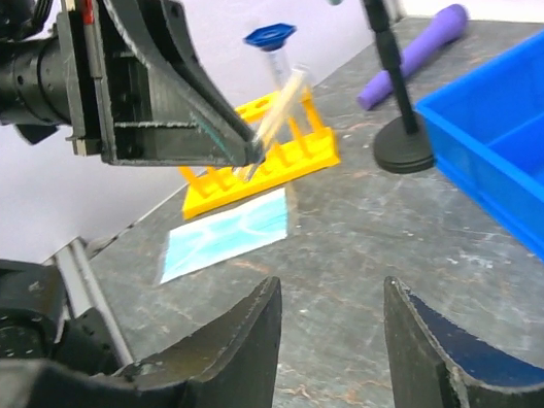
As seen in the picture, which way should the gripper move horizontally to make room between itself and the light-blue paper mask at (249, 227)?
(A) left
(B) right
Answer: B
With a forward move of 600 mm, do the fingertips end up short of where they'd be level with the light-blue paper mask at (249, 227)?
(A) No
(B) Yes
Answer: A
